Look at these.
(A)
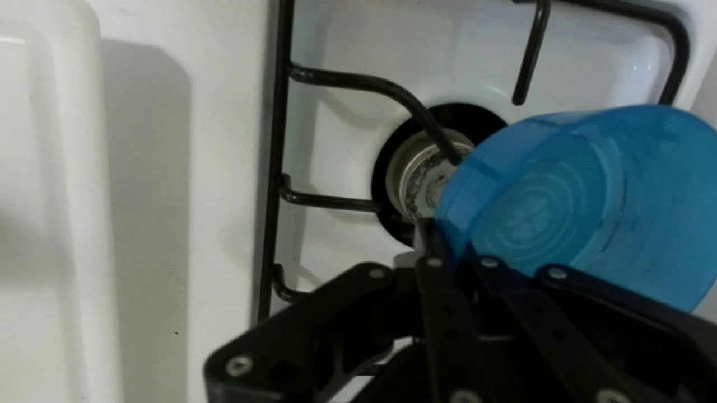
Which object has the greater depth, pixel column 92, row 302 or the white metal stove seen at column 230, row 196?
The white metal stove seen at column 230, row 196.

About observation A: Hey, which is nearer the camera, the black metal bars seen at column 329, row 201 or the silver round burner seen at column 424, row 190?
The black metal bars.

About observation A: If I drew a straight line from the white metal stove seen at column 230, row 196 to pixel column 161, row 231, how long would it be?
0.04 m.

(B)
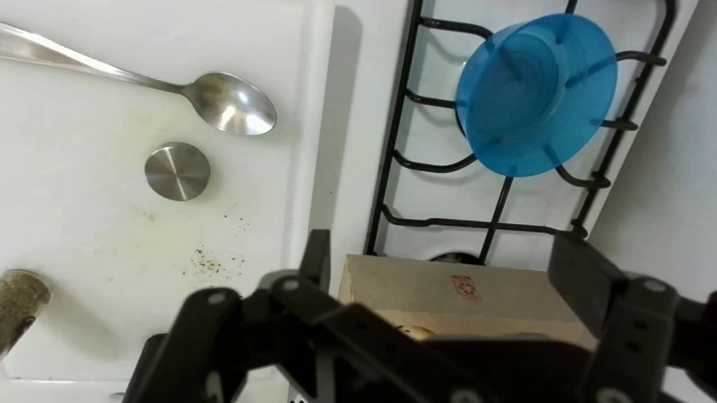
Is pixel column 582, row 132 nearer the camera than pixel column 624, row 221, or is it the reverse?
Pixel column 582, row 132.

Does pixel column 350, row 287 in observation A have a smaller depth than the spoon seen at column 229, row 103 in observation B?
Yes.

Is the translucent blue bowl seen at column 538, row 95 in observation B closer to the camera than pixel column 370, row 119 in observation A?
No.

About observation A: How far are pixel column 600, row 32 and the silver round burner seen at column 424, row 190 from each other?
0.14 m.

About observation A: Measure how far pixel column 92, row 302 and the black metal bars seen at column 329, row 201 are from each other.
0.12 m.

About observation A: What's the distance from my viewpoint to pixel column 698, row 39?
0.23 m.

